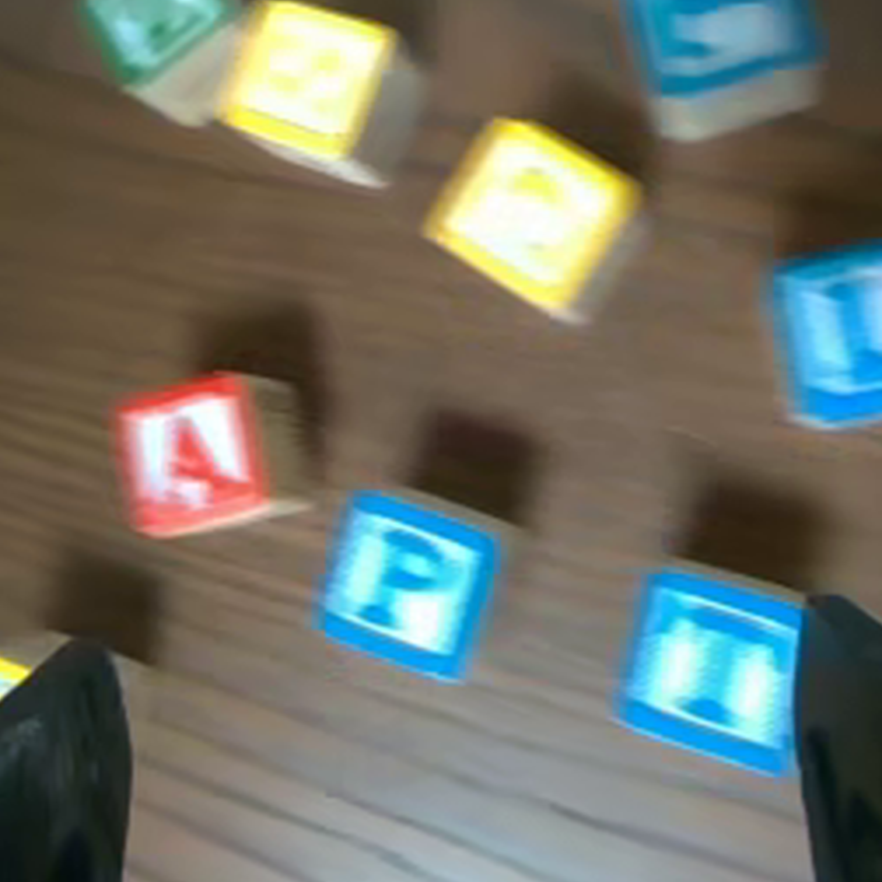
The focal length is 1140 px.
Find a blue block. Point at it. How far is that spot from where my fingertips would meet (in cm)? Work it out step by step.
Where the fingertips would meet: pixel (424, 719), depth ≈ 9.5 cm
Blue block: pixel (705, 694), depth ≈ 20.8 cm
Forward = object depth − fingertip depth = 20.8 − 9.5 = 11.3 cm
Right of the fingertips ≈ 5.1 cm
Down from the fingertips ≈ 3.7 cm
Total distance = √(forward² + right² + down²) = √(11.3² + 5.1² + 3.7²) = 12.9 cm
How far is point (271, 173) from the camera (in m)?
0.28
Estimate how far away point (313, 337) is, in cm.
27.0
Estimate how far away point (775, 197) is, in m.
0.25
